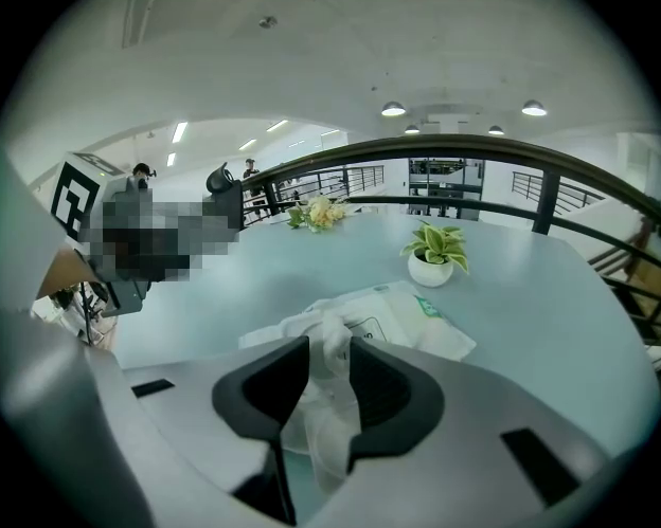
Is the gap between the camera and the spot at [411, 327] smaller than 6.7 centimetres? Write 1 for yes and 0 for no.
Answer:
0
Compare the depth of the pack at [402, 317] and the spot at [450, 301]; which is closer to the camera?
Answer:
The pack at [402, 317], I think.
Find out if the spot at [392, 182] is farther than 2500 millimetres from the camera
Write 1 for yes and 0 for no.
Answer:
1
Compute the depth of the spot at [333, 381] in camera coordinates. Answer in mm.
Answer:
Depth: 93 millimetres.
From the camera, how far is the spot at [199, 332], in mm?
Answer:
It's 186 millimetres away.
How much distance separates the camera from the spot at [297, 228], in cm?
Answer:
The camera is 52.4 centimetres from the spot at [297, 228].
